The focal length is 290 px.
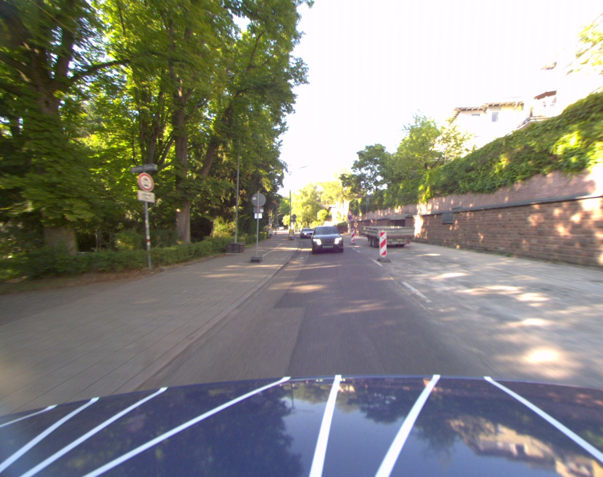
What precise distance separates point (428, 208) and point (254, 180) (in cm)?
1388

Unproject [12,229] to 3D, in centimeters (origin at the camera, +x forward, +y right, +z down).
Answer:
(1166, -996, -33)

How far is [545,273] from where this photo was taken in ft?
27.0

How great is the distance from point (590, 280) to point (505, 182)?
732 centimetres

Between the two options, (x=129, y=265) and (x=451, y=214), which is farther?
(x=451, y=214)

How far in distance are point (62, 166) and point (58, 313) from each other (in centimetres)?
731

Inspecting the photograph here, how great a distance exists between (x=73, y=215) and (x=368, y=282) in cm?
1018

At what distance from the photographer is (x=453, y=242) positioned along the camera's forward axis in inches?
686

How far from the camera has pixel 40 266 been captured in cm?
984

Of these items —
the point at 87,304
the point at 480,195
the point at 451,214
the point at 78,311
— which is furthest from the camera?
the point at 451,214

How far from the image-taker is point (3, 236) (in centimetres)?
1128

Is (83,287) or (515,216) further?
(515,216)

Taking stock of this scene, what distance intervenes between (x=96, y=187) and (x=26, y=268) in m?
3.47

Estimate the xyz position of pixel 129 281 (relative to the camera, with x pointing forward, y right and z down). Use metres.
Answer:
(9.63, -5.07, 1.27)

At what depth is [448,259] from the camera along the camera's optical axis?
41.1 feet

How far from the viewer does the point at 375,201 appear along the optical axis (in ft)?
126

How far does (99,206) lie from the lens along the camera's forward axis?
11924 millimetres

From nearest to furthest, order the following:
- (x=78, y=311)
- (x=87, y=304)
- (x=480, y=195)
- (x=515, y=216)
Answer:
(x=78, y=311) < (x=87, y=304) < (x=515, y=216) < (x=480, y=195)

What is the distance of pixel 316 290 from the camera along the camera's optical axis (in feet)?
25.1

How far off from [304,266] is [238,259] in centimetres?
375

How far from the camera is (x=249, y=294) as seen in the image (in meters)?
7.65

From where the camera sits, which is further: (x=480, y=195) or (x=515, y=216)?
(x=480, y=195)

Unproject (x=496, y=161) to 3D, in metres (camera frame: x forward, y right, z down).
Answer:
(13.59, 10.06, -3.93)
